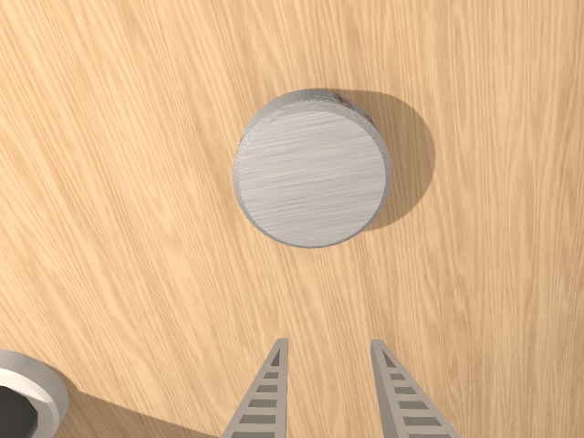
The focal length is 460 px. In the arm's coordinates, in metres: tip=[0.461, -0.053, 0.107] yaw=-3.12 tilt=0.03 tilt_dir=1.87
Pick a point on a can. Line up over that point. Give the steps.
Can: pixel (311, 170)
Going straight down, the gripper lands at: (313, 183)
Gap right in the image ≈ -0.001 m
Gap up in the image ≈ 0.007 m
Image right, in the arm's axes = (cos(yaw), sin(yaw)) = (cos(-3.12), sin(-3.12)) = (-1.000, -0.022)
Image up, in the arm's axes = (-sin(yaw), cos(yaw)) = (0.022, -1.000)
Move = gap right × image right + gap up × image up = -0.001 × (-1.000, -0.022) + 0.007 × (0.022, -1.000) = (0.001, -0.007) m
Target = tip + move = (0.461, -0.053) + (0.001, -0.007) = (0.462, -0.060) m
Length of the move = √(0.001² + (-0.007)²) = 0.007 m
Lined up to begin with (within 0.02 m)? 0.007 < 0.02, so yes
